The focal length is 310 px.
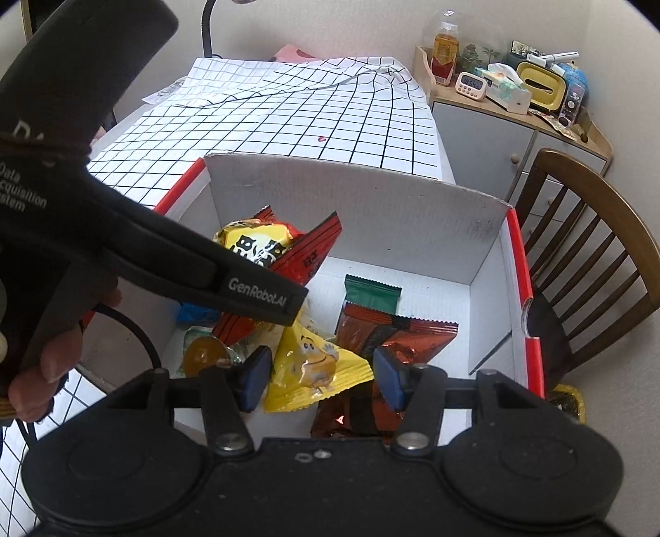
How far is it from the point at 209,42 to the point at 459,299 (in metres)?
0.958

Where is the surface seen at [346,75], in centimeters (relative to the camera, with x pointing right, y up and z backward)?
(5.7, 52.8, -65.6)

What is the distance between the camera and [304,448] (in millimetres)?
56

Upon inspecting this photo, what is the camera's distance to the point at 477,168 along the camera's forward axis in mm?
714

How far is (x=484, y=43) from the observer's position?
2.060ft

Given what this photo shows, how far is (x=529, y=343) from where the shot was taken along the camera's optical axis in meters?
0.148

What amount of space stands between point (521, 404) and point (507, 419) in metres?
0.017

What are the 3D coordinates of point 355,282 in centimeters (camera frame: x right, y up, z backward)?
(2.9, 0.0, -28.5)

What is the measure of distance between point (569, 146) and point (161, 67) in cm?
140.1

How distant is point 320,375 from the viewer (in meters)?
0.134

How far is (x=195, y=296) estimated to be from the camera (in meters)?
0.086

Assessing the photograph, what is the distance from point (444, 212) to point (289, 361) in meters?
0.184

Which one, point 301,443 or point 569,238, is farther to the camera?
point 569,238

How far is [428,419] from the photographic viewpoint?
0.211 feet

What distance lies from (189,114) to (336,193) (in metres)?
0.550

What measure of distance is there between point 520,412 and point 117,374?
9.57 inches

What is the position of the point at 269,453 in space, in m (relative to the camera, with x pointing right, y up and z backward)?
(-0.011, -0.034, -0.054)

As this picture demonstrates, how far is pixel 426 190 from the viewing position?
0.232 metres

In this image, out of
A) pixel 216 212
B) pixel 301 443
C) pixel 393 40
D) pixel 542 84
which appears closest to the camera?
pixel 301 443

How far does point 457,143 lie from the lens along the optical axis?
0.668 meters

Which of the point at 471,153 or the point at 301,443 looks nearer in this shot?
the point at 301,443

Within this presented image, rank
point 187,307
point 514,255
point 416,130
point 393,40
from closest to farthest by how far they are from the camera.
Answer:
point 514,255 < point 187,307 < point 416,130 < point 393,40

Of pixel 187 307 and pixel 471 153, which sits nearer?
pixel 187 307
